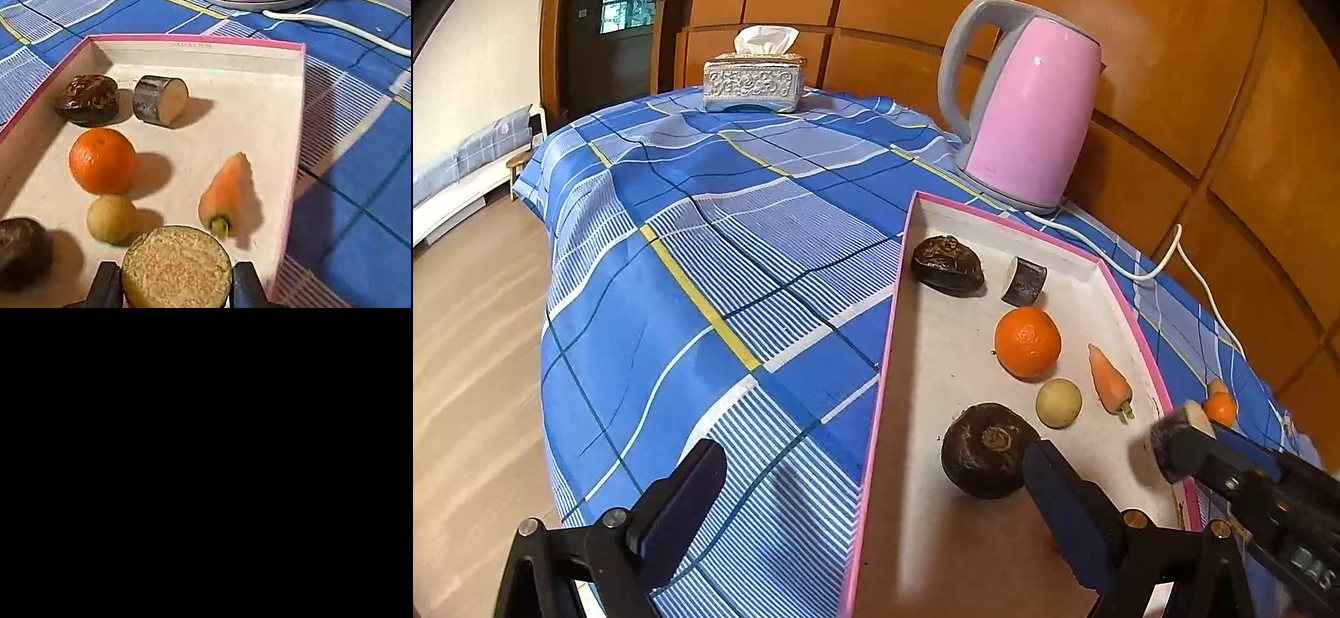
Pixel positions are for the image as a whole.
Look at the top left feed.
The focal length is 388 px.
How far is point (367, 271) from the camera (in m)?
0.177
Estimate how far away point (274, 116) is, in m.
0.255
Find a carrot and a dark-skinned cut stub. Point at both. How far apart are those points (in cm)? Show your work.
Carrot: pixel (226, 194), depth ≈ 19.5 cm
Dark-skinned cut stub: pixel (176, 291), depth ≈ 11.2 cm
Difference in the image plane ≈ 3.5 cm
Depth difference = 19.5 - 11.2 = 8.3 cm
Distance = √(difference in the image plane² + depth difference²) = √(3.5² + 8.3²) = 9.0 cm
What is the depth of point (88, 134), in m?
0.217
